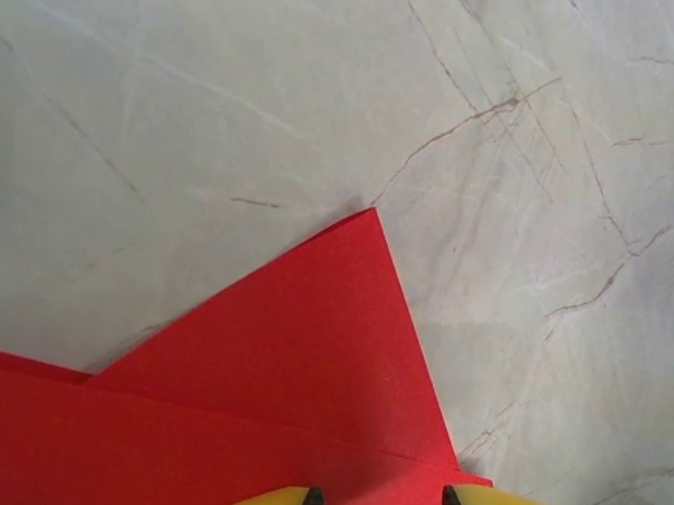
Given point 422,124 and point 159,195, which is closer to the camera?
point 159,195

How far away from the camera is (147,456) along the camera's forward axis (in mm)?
76

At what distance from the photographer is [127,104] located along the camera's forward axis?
2.70 inches

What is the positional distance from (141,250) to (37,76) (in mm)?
21

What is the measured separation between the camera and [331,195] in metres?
0.086

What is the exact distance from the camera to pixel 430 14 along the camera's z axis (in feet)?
0.301

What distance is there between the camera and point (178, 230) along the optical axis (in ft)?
0.242

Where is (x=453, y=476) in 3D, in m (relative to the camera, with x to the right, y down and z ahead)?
(0.022, 0.042, 0.110)

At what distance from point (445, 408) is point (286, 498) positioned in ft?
0.125

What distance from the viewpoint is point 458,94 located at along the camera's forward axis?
9.8cm

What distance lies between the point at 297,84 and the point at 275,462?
5.3 cm

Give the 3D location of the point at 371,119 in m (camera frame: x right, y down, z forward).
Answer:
(0.005, -0.019, 0.088)

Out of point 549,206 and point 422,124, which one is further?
point 549,206

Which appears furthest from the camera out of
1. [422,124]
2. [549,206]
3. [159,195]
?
[549,206]

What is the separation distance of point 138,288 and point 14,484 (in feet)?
0.082

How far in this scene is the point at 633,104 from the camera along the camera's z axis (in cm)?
12.9

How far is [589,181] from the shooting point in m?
0.124

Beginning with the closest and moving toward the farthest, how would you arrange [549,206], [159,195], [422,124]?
[159,195] → [422,124] → [549,206]

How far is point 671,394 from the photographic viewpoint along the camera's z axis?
166mm

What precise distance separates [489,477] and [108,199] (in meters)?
0.091

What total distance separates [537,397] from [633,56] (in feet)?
0.246

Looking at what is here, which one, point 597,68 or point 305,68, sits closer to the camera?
point 305,68

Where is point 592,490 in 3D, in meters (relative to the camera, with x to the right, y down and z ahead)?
(0.065, 0.060, 0.147)
